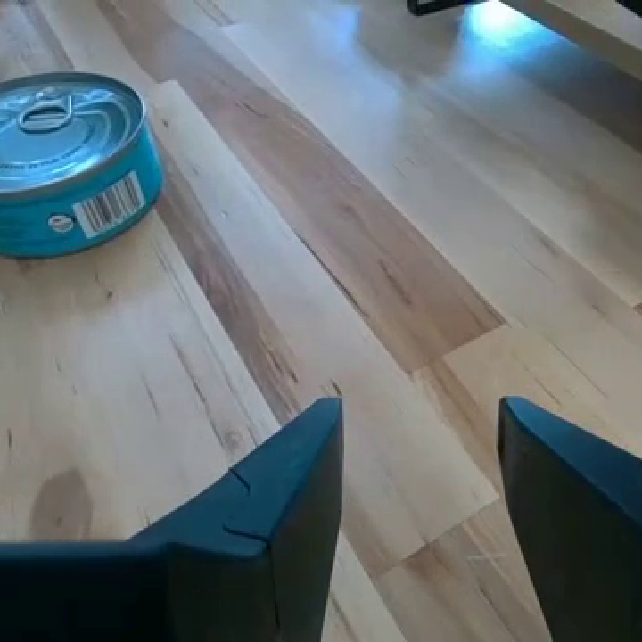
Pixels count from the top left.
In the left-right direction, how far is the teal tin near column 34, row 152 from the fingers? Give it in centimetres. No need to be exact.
14 cm left
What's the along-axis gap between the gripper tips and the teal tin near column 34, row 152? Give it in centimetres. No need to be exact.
approximately 13 cm
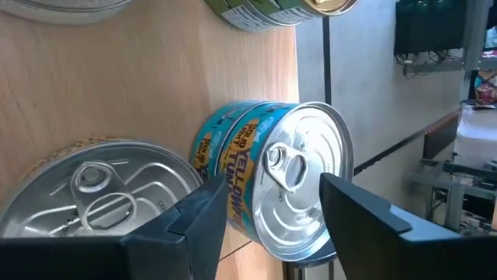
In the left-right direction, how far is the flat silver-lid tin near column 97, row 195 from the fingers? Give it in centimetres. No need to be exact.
7 cm left
